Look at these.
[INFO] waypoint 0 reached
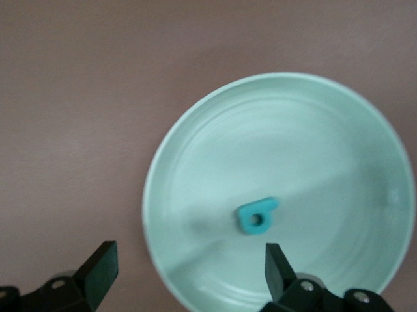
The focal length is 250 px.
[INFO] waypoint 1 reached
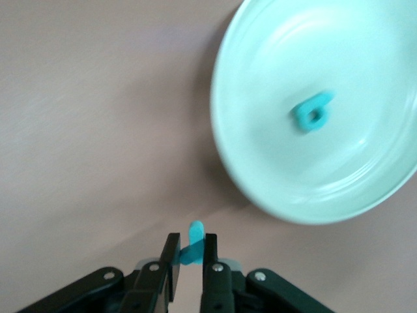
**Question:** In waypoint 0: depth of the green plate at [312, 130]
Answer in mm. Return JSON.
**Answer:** {"estimate_mm": 200}

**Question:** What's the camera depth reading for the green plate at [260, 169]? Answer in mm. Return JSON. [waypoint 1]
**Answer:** {"estimate_mm": 202}

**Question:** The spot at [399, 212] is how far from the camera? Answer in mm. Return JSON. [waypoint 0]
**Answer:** {"estimate_mm": 189}

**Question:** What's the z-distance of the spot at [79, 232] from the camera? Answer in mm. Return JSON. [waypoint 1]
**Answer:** {"estimate_mm": 194}

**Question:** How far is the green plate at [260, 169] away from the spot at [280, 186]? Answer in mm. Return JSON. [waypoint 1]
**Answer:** {"estimate_mm": 24}

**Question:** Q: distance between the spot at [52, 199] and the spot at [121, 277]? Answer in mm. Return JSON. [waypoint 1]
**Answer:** {"estimate_mm": 108}

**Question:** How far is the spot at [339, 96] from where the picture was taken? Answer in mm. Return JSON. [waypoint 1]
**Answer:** {"estimate_mm": 207}

